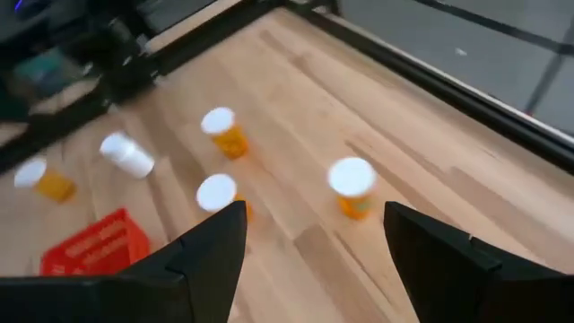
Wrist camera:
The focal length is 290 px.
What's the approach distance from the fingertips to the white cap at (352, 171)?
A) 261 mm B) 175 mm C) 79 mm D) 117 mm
B) 175 mm
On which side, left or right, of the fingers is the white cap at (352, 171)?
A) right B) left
A) right
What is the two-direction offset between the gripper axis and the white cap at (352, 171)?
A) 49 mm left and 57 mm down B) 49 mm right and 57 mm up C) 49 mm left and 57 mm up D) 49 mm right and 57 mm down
D) 49 mm right and 57 mm down
